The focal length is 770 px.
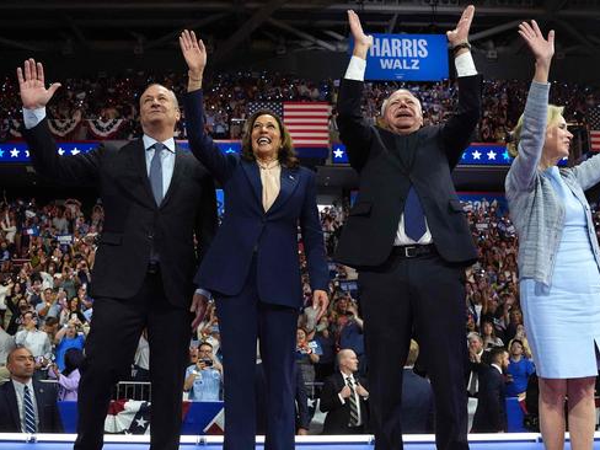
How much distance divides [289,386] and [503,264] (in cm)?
1277

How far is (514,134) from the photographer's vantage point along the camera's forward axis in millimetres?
3367

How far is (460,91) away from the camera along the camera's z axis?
317 centimetres

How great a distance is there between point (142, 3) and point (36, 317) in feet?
38.4

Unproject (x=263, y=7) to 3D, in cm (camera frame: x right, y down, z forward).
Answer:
(-89, -534, 1914)

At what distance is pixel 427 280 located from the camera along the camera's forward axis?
291cm

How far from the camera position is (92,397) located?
3059 millimetres

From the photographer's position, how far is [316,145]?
1703cm

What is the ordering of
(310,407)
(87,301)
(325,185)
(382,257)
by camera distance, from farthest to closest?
(325,185) > (87,301) > (310,407) > (382,257)

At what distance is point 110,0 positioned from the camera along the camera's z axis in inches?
782

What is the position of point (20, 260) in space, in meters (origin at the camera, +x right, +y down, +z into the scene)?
(-5.61, 0.70, 15.84)

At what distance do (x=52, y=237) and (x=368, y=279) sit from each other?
46.5 ft

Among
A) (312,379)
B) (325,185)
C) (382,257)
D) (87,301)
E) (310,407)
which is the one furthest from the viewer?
(325,185)

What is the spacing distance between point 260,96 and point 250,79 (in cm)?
110

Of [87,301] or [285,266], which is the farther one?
[87,301]

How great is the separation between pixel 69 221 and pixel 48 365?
9.15 meters

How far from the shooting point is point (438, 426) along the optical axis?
2.85 meters

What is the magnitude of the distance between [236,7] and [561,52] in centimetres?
1025

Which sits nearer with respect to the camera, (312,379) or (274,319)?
(274,319)

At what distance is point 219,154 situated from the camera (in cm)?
331

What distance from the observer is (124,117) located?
19.8m

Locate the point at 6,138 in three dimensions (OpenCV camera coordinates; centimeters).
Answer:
(-694, -205, 1871)
